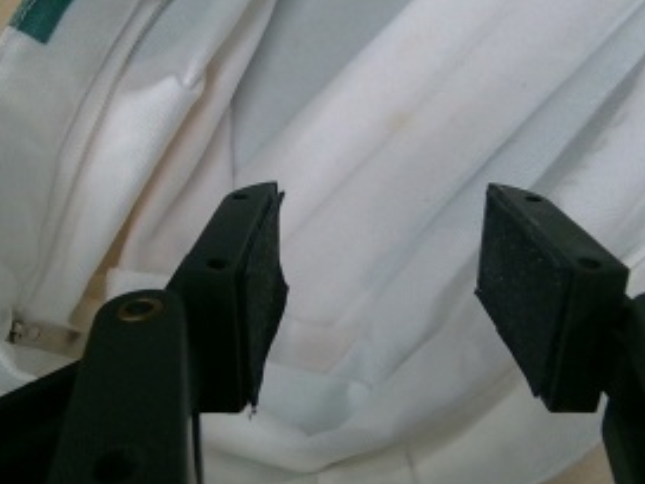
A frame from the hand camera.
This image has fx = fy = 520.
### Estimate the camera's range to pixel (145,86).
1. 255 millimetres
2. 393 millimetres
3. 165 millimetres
3. 165 millimetres

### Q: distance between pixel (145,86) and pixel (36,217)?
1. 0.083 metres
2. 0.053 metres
2. 0.053 metres

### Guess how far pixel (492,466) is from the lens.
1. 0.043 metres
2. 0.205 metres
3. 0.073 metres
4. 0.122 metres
4. 0.122 metres

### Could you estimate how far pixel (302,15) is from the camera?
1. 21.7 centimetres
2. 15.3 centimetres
1. 21.7 centimetres

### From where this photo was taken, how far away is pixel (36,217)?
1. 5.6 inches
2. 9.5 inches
1. 5.6 inches

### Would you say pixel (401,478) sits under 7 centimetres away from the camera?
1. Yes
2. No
2. No

